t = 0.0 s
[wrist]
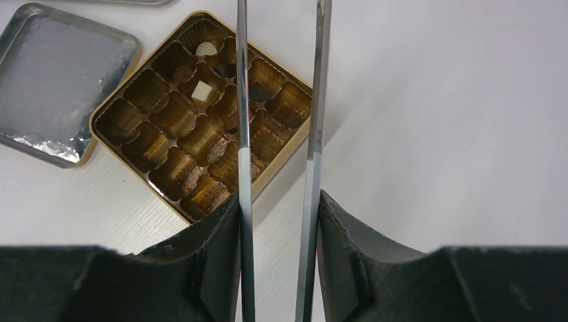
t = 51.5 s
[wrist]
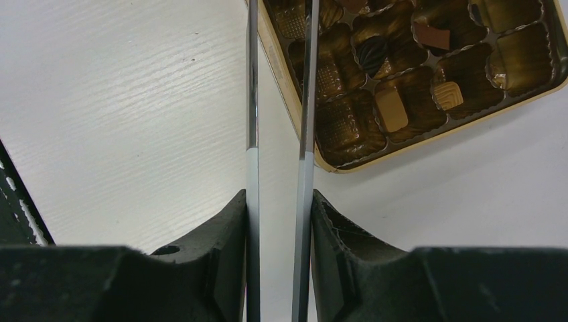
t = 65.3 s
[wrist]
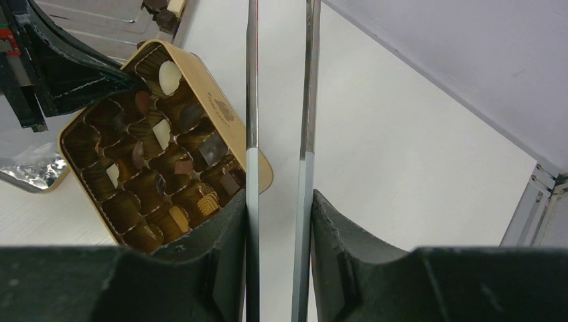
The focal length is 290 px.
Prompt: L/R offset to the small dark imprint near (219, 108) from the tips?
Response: 6.1 cm left

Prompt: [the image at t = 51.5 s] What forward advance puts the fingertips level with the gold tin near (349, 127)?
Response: 8.4 cm

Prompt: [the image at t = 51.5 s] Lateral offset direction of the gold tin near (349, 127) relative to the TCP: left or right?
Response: right

